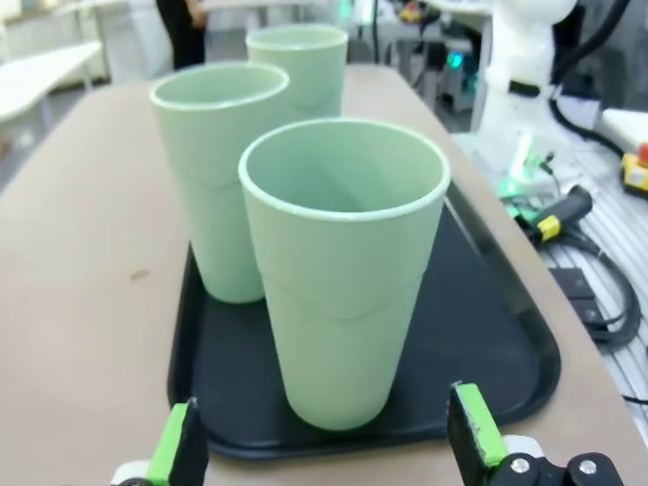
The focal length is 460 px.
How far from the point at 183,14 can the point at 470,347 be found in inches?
90.68

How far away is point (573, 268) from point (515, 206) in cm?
17.6

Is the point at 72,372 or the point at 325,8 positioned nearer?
the point at 72,372

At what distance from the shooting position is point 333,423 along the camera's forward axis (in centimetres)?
25.0

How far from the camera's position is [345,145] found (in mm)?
220

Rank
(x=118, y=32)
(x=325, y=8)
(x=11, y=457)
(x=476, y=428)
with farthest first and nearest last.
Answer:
(x=118, y=32) > (x=325, y=8) > (x=11, y=457) > (x=476, y=428)

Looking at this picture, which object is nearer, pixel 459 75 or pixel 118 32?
pixel 459 75

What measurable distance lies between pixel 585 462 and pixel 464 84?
3041 mm

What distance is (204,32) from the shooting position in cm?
218.3

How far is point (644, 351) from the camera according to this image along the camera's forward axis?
0.47 meters

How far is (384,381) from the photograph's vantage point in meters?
0.24

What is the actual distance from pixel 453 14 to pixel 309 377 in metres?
2.35

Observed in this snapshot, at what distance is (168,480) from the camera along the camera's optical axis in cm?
9.2

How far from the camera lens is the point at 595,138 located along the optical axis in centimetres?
80.5

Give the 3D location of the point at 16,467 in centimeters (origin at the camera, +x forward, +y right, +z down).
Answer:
(22.0, -19.5, 14.4)

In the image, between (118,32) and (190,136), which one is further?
(118,32)

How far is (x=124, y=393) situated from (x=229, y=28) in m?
3.79

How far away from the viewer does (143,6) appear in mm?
3115

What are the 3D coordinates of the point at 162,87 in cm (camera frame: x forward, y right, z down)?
(27.2, -10.3, -10.1)

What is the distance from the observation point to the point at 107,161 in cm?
54.4

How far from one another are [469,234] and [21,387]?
1.301 feet

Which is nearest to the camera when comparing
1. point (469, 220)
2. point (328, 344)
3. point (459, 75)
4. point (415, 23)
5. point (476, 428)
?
point (476, 428)

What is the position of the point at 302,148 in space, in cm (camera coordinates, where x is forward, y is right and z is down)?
(21.7, -1.0, -4.5)
